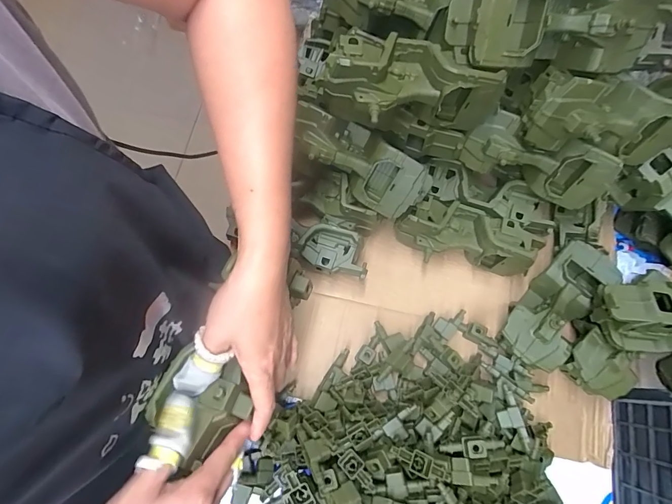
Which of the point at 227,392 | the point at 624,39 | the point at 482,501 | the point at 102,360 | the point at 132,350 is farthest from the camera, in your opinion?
the point at 482,501

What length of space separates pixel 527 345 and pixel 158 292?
40.6 cm

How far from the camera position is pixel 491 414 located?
44.9cm

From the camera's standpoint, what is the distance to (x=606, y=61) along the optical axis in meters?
0.365

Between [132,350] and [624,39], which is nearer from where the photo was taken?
[132,350]

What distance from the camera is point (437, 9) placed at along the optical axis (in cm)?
41.8

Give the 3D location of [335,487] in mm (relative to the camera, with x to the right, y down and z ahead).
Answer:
(-1, 239, 387)

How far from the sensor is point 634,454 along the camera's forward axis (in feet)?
1.421

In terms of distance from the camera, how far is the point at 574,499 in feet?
1.481

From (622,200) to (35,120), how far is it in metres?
0.603

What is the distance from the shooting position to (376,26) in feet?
1.504

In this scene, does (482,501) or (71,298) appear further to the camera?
(482,501)

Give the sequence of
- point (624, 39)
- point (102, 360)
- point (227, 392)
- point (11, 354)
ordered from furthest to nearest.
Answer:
1. point (624, 39)
2. point (227, 392)
3. point (102, 360)
4. point (11, 354)

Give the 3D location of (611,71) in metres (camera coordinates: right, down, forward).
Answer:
(0.269, -0.176, 0.372)

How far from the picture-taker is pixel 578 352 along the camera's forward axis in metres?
0.438

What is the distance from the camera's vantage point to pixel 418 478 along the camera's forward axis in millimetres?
401

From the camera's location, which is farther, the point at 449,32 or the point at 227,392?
the point at 449,32

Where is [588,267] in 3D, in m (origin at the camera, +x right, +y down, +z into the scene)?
(0.316, 0.019, 0.478)

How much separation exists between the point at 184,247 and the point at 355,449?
0.276 metres

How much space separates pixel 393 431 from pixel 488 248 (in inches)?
9.55

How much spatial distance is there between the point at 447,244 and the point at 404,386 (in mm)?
182

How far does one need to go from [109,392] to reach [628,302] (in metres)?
0.476

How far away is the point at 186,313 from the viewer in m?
0.306
